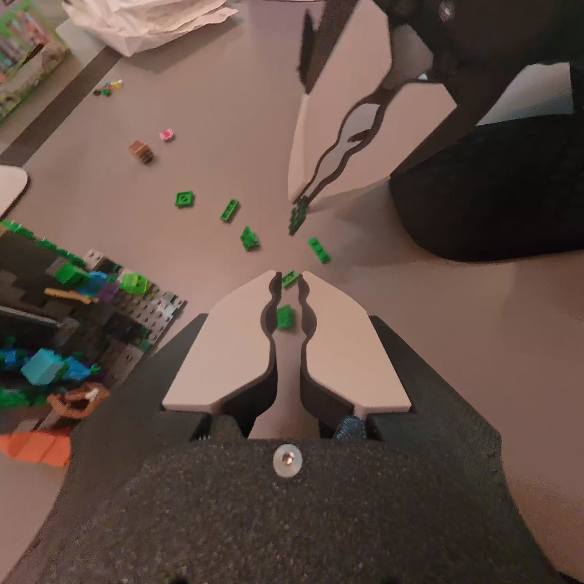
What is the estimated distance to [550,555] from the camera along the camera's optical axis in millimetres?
126

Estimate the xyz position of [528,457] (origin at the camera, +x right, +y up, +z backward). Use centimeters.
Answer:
(13.7, -9.6, -14.2)

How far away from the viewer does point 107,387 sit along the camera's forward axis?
17.5cm

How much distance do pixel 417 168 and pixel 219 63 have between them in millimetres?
317

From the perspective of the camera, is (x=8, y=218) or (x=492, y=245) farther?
(x=8, y=218)

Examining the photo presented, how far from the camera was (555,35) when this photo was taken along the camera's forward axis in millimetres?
163

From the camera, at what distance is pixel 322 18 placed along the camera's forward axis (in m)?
0.11

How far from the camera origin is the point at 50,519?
4.4cm

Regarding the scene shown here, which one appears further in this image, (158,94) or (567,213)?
(158,94)

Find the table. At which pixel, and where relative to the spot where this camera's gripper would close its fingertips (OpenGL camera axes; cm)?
(442,331), offset (10.8, -3.8, -2.9)

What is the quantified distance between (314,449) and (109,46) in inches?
23.89

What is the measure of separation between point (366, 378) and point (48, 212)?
351 millimetres

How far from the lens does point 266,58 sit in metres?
0.33

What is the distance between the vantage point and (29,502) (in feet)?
0.52

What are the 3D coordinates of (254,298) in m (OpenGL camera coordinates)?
(-0.016, -0.003, -0.103)

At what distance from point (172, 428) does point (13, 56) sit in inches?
22.07

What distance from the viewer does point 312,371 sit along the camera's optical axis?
72 mm

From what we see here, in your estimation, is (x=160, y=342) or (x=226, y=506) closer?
(x=226, y=506)
